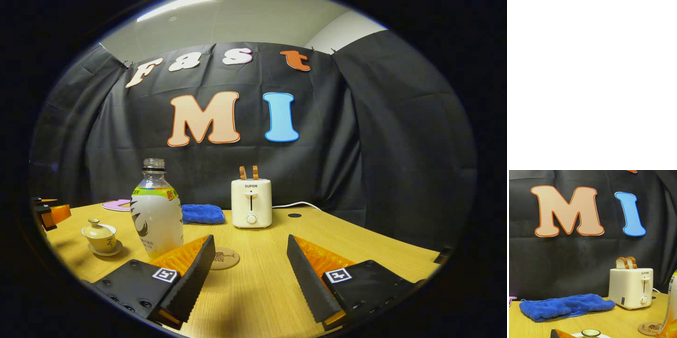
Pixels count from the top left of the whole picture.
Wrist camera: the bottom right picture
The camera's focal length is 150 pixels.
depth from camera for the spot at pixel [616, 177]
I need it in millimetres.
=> 920 millimetres.
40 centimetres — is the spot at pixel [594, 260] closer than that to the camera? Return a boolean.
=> False
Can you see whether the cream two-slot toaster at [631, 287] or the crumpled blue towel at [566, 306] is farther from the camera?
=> The cream two-slot toaster.
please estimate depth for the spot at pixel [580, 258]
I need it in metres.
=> 0.779 metres.
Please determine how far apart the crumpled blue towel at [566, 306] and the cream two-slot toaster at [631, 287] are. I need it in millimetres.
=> 272 millimetres.
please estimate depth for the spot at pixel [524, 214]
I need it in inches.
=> 26.7 inches.
